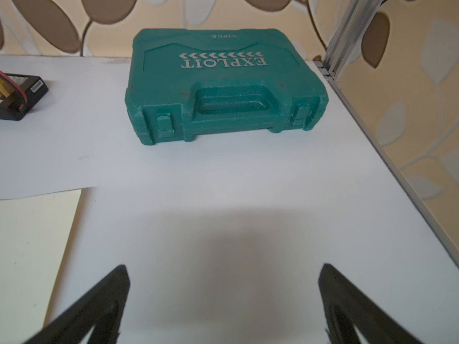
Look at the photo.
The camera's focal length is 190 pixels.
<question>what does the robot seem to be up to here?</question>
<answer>it's hard to tell, but the open gripper seems to be over a table, maybe about to pick something up.</answer>
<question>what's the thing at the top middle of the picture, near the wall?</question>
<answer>a green plastic carrying case</answer>
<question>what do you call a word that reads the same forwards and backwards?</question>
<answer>a palindrome</answer>
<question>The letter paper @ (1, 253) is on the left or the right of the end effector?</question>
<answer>left</answer>
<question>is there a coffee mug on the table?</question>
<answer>no, there's no mug on the table.</answer>
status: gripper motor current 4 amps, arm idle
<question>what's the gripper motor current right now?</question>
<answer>4 amps</answer>
